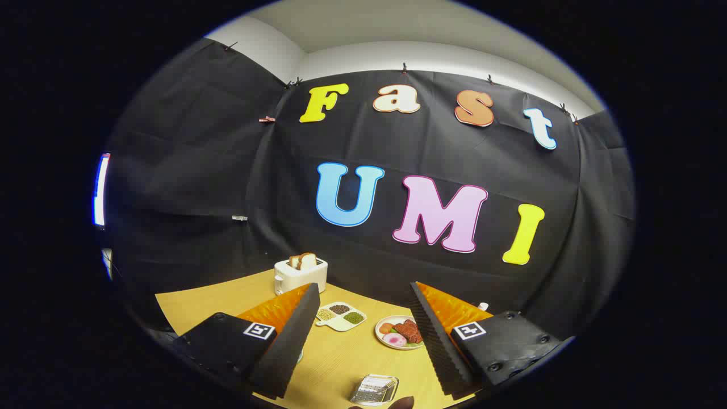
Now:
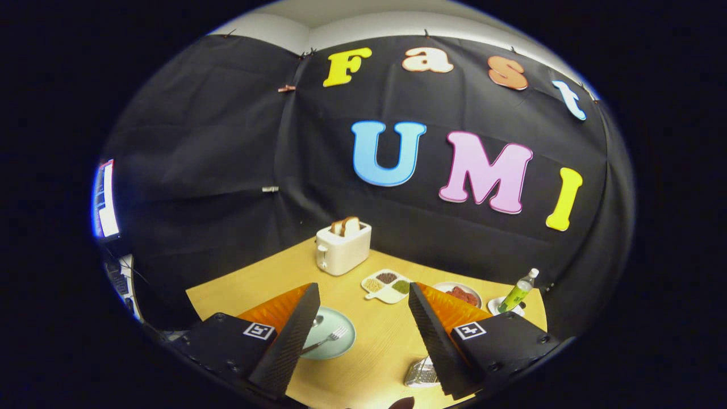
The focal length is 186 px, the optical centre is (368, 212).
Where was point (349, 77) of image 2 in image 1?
[323, 115]
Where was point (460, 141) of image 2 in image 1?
[415, 185]
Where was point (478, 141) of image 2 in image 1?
[432, 185]
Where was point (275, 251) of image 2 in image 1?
[240, 277]
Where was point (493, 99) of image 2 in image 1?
[454, 138]
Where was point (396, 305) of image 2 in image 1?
[345, 333]
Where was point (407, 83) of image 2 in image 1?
[374, 123]
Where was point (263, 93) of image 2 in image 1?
[245, 121]
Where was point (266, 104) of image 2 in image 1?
[246, 134]
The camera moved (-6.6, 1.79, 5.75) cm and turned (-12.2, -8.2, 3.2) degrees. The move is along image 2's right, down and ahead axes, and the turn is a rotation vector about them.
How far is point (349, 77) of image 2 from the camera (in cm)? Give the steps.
Same point in image 1: (323, 115)
Lens distortion: too large to triangulate
Depth by eye ≈ 68.0 cm
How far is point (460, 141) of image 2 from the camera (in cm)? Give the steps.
Same point in image 1: (415, 185)
Lens distortion: too large to triangulate
Depth by eye ≈ 57.4 cm
